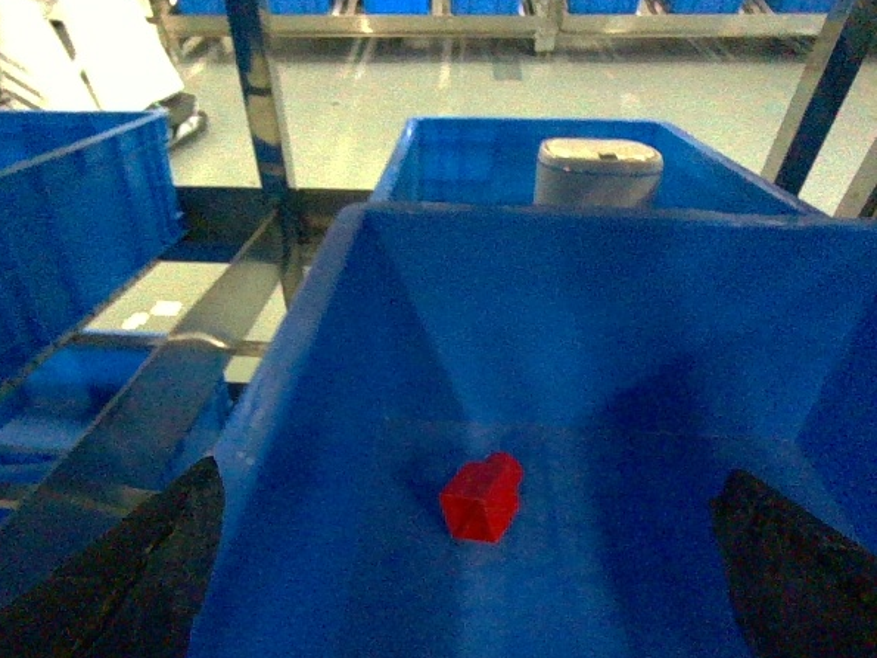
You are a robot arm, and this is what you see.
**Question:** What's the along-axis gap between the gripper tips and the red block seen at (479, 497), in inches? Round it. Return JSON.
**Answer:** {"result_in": 7}

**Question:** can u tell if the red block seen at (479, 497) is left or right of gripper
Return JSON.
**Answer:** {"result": "right"}

